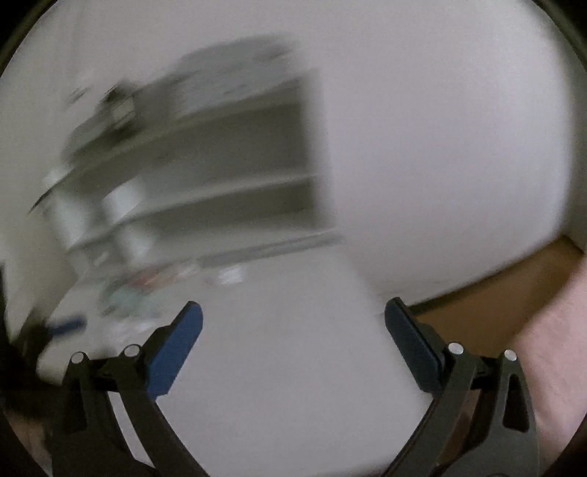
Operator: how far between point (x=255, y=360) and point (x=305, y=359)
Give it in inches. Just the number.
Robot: 2.9
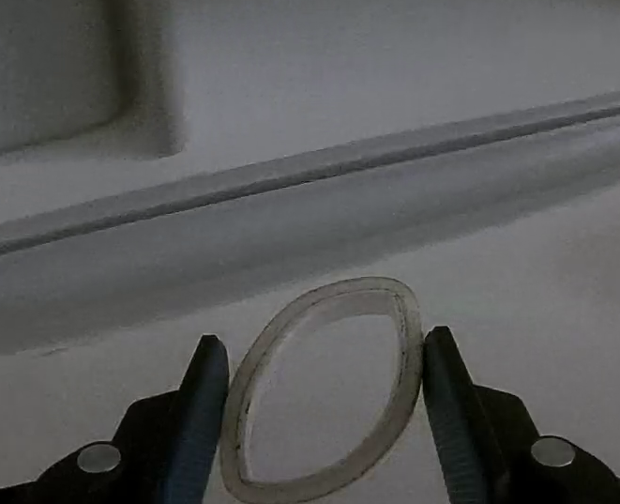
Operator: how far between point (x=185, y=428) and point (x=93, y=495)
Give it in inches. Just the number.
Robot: 0.8
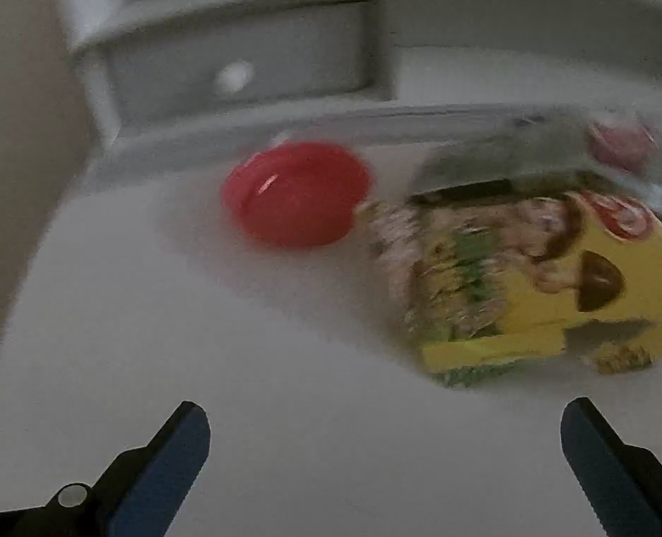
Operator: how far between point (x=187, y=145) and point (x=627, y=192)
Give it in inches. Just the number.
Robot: 12.7
